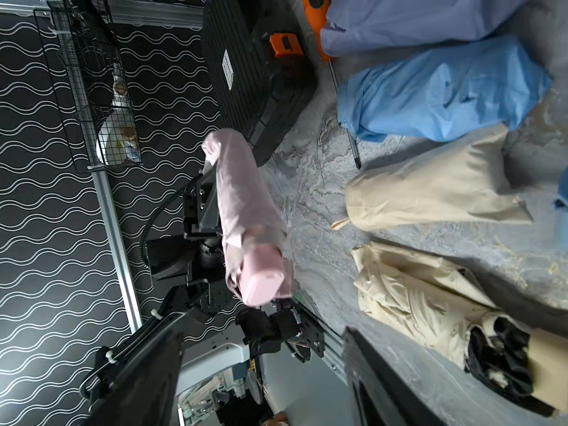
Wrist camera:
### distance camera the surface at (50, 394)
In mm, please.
589 mm

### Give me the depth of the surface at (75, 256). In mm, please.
582 mm

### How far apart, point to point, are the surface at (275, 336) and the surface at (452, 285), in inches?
15.1 in

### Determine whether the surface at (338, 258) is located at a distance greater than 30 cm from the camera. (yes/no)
yes

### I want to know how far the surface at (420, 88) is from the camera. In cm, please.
21.5 cm

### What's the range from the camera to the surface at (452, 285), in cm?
25.9 cm

